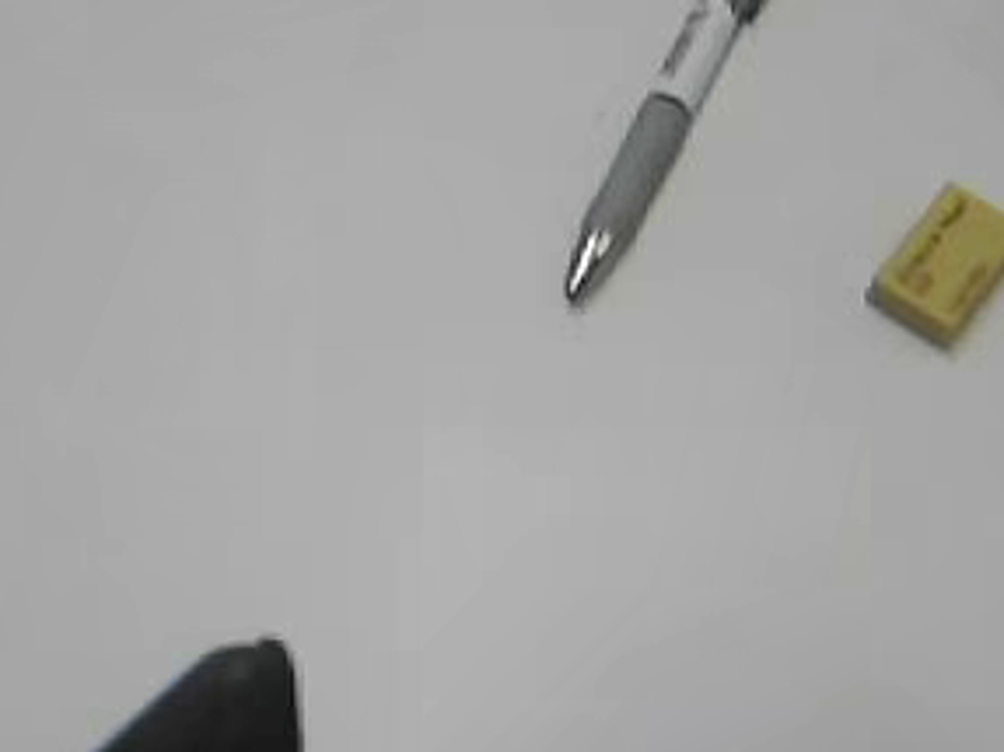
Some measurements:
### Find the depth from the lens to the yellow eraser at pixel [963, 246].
37.6 cm

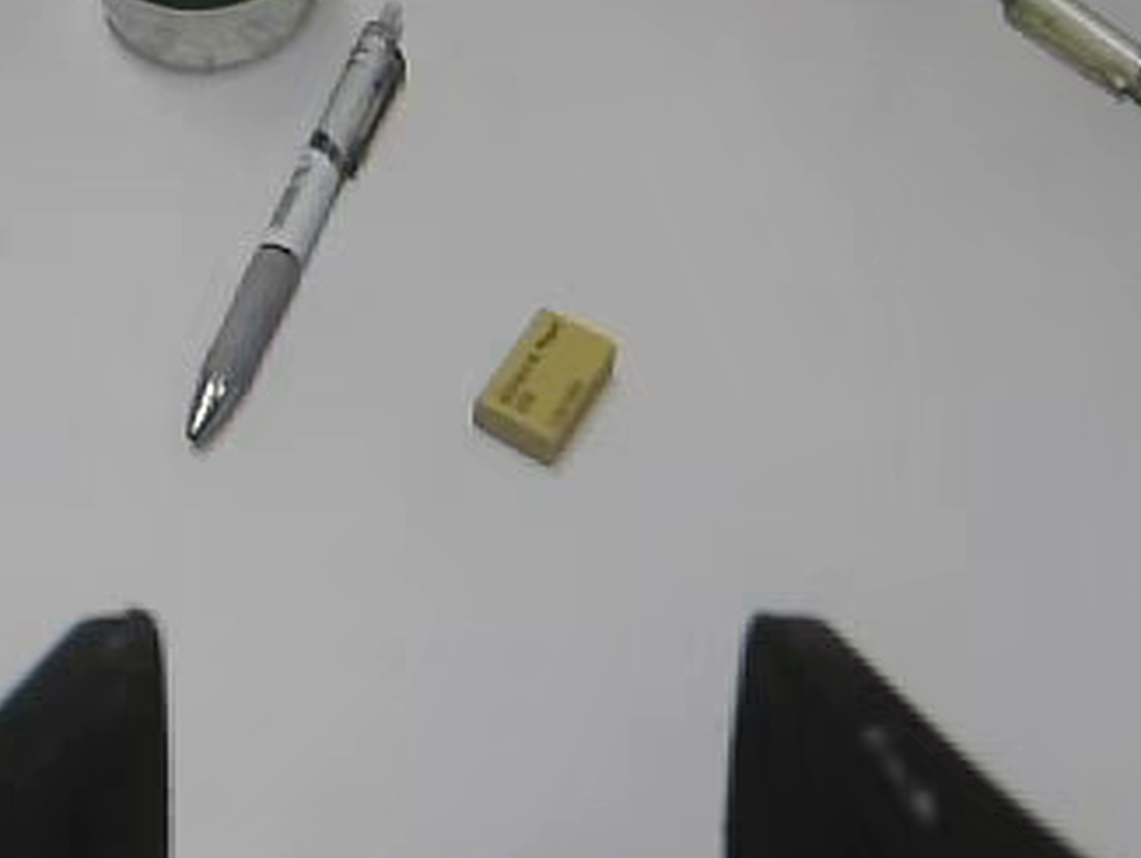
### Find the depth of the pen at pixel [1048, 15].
48.3 cm

